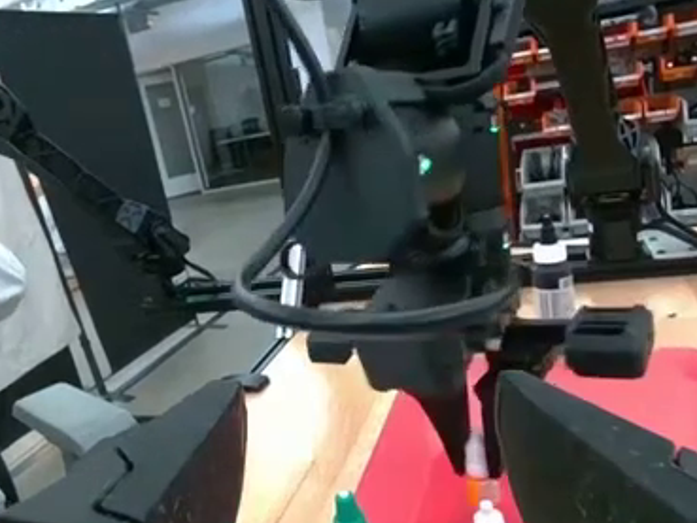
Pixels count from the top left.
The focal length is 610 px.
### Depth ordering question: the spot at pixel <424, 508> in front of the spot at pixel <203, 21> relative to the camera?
yes

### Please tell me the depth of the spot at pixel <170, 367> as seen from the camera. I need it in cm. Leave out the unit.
230.4

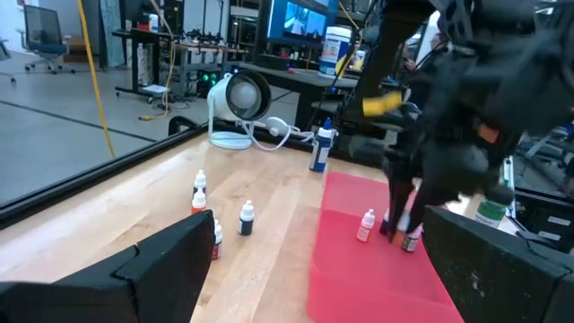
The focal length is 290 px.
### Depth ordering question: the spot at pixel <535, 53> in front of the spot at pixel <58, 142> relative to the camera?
yes

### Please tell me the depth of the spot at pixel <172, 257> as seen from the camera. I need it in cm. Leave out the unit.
7.5

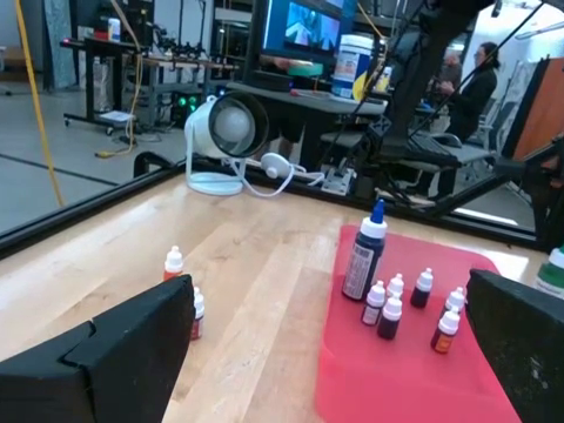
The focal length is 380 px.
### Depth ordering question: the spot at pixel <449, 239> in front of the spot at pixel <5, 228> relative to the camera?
yes

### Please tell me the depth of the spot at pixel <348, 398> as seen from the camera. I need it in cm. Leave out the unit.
27.1

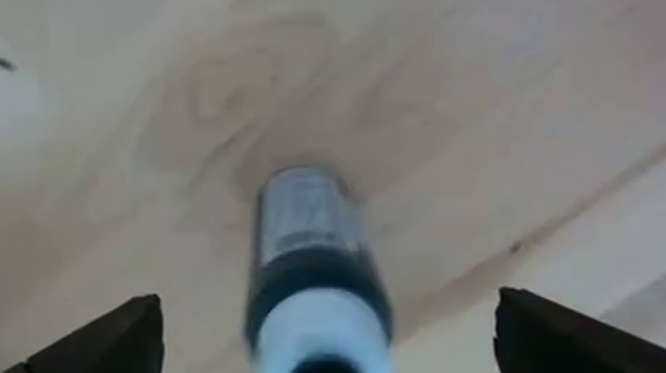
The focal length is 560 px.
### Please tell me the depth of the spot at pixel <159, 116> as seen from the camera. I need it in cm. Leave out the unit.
17.7

